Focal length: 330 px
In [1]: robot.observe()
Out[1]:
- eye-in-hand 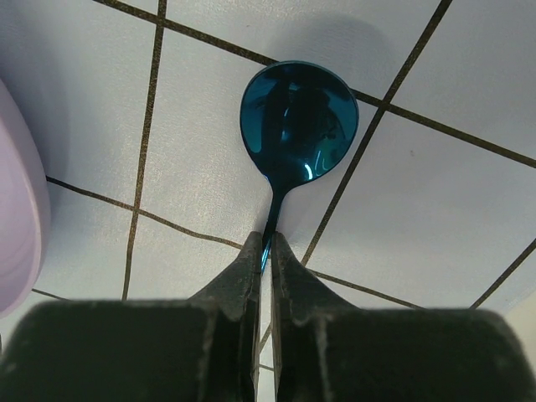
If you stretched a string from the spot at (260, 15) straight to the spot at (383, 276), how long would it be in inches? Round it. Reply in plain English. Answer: From the spot at (260, 15) to the spot at (383, 276) it is 5 inches.
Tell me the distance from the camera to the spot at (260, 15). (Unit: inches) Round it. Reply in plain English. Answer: The spot at (260, 15) has a depth from the camera of 4 inches.
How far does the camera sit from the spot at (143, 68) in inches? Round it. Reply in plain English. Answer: The spot at (143, 68) appears at a camera distance of 5 inches.
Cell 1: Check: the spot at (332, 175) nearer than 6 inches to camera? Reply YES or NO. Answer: YES
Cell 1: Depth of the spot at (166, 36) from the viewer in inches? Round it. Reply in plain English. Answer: The spot at (166, 36) has a depth from the camera of 4 inches.
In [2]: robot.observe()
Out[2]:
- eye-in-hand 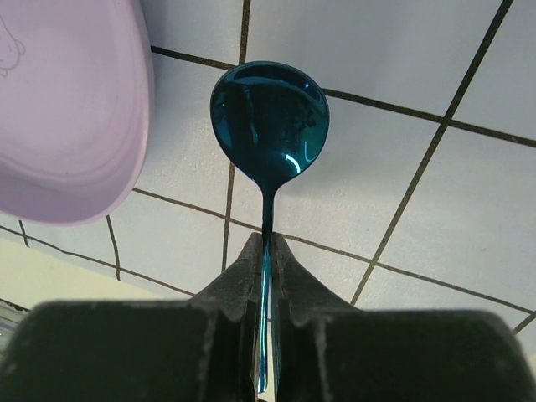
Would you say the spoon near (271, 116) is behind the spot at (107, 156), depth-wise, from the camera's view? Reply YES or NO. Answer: NO
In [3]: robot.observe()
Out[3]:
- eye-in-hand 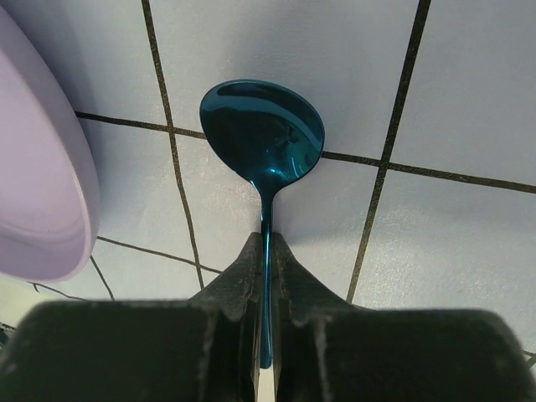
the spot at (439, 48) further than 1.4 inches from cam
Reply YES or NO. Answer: YES
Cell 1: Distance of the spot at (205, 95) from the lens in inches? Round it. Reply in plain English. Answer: The distance between the lens and the spot at (205, 95) is 5 inches.
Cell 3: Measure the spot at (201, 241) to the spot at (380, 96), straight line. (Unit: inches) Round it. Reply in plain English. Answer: The spot at (201, 241) and the spot at (380, 96) are 4 inches apart.
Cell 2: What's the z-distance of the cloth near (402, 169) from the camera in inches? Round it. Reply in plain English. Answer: The cloth near (402, 169) appears at a camera distance of 5 inches.
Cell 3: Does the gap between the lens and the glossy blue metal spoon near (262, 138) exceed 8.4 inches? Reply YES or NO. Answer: NO
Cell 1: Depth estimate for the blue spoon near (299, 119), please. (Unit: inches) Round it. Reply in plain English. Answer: From the lens, the blue spoon near (299, 119) is about 4 inches away.
